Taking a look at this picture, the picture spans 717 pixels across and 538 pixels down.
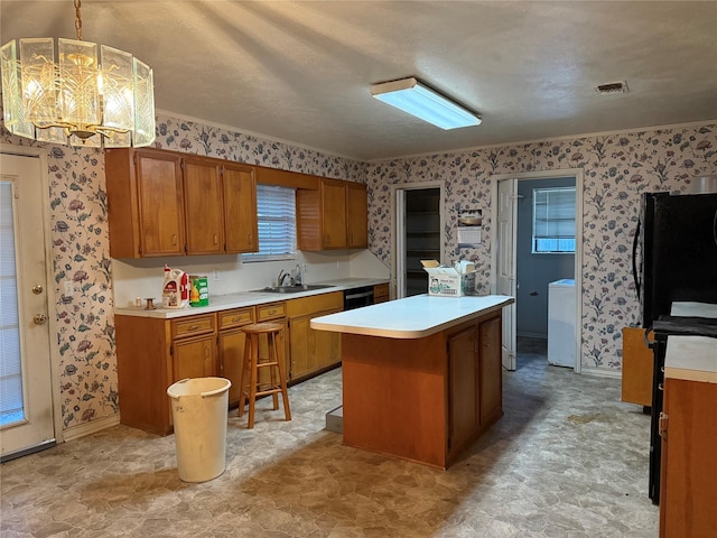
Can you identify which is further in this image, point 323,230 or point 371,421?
point 323,230

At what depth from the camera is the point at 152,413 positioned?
3.53m

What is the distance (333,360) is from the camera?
5.18m

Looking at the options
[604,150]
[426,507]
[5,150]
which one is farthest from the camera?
[604,150]

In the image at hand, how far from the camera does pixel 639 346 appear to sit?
382 cm

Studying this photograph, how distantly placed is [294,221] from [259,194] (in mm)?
615

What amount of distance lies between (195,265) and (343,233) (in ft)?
6.44

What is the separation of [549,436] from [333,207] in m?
3.32

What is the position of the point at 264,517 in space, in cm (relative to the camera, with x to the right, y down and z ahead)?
(-47, 124, 243)

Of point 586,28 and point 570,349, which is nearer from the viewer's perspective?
point 586,28

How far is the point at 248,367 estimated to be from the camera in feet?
12.5

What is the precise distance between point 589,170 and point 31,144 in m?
4.77

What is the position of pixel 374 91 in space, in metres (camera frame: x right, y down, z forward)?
(0.11, -1.16, 3.15)

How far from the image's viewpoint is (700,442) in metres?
1.65

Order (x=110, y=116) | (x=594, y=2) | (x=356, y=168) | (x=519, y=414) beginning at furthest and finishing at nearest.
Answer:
(x=356, y=168), (x=519, y=414), (x=594, y=2), (x=110, y=116)

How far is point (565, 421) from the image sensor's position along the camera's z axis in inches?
144

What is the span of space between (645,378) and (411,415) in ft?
6.82

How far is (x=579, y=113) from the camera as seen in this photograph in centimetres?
402

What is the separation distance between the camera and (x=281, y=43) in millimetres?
2490

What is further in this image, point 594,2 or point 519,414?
point 519,414

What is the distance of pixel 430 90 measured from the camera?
10.6ft

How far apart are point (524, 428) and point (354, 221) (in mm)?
3246

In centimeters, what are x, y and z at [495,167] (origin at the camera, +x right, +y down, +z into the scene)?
(152, -112, 534)
